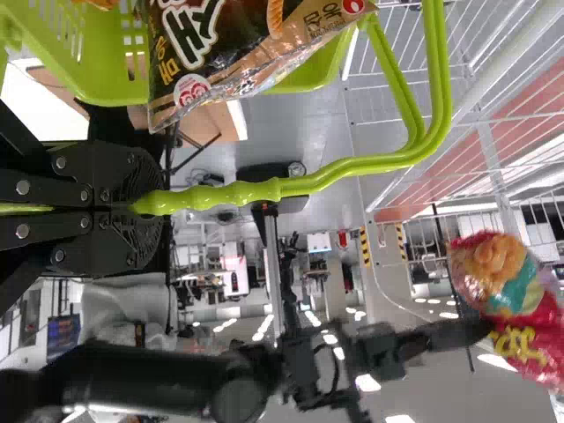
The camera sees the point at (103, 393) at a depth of 38.4 cm.
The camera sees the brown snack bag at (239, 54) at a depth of 22.1 cm.
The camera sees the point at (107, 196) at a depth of 17.1 cm.
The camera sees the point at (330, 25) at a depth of 21.6 cm.
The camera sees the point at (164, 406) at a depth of 39.0 cm.
